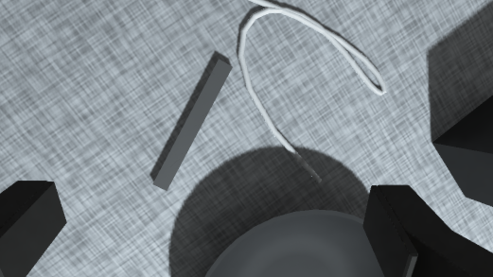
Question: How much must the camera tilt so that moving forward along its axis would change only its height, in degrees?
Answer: 10 deg

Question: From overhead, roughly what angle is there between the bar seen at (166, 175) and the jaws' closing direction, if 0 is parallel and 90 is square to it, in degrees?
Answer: 62 deg

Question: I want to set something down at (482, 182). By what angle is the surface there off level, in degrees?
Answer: 90 deg

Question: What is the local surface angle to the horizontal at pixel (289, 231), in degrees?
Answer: 35 deg

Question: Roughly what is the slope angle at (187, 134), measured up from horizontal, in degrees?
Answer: 0 deg

